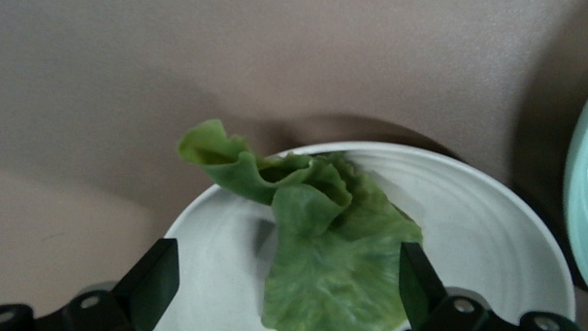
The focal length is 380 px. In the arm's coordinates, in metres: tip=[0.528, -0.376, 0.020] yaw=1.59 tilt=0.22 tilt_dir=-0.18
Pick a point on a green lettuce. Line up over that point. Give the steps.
Green lettuce: at (333, 279)
Going straight down, the gripper lands at: (289, 259)
Offset right in the image ≈ 0.019 m
Offset up in the image ≈ -0.010 m
Image right, in the arm's axes = (cos(yaw), sin(yaw)) = (cos(1.59), sin(1.59)) = (-0.019, 1.000)
Image up, in the arm's axes = (-sin(yaw), cos(yaw)) = (-1.000, -0.019)
Move = offset right × image right + offset up × image up = 0.019 × (-0.019, 1.000) + (-0.010) × (-1.000, -0.019) = (0.010, 0.019) m
New position = tip + move = (0.528, -0.376) + (0.010, 0.019) = (0.538, -0.357) m
Length of the move = √(0.010² + 0.019²) = 0.021 m
Lined up before the move (within 0.02 m)? 0.021 ≥ 0.02, so no
